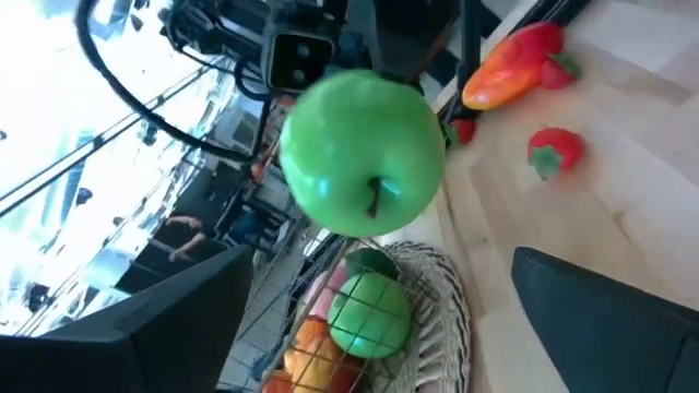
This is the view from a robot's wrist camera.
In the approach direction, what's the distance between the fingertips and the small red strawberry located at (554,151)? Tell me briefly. 0.193 metres more.
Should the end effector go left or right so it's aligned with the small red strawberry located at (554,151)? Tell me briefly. I'm going with right.
